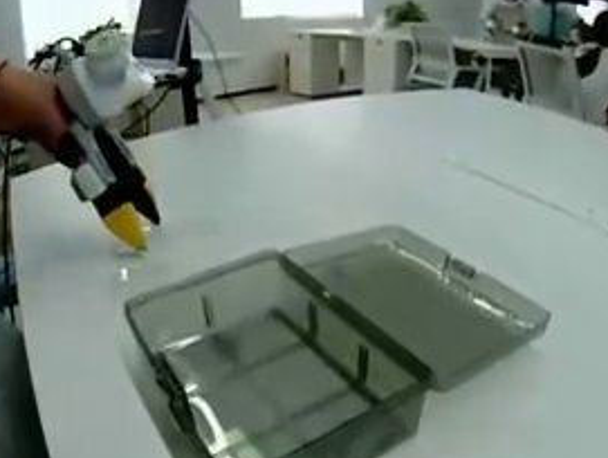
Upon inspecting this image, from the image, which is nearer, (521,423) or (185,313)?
(521,423)

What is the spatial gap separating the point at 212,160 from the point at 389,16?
4.12m

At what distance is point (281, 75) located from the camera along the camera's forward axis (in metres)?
5.23

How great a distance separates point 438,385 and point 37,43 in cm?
493.9

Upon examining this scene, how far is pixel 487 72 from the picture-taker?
3.43 meters

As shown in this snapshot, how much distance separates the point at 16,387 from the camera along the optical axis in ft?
0.95

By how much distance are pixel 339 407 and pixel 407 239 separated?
167 millimetres

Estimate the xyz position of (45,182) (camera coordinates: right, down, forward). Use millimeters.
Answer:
(-414, -90, 687)

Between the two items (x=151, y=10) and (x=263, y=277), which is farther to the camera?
(x=151, y=10)

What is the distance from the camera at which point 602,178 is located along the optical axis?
0.63 metres

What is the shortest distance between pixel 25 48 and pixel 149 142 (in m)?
4.22

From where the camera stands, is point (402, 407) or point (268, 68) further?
point (268, 68)

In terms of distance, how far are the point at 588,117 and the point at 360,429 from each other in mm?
2171

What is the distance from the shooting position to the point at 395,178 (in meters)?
0.59

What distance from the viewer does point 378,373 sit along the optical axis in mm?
255

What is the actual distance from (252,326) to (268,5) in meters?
5.22

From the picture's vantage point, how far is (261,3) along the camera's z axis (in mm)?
4808

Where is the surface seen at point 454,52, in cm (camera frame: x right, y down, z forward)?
(110.9, -139.2, 334.7)

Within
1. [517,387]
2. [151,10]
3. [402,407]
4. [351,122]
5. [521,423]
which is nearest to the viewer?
[402,407]

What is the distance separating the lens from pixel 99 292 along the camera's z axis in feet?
1.25

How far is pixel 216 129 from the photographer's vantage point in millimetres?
871

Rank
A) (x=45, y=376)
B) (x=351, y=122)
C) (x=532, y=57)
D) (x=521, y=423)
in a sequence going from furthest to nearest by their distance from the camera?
1. (x=532, y=57)
2. (x=351, y=122)
3. (x=45, y=376)
4. (x=521, y=423)

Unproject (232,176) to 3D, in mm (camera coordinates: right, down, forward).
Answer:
(-94, -71, 621)
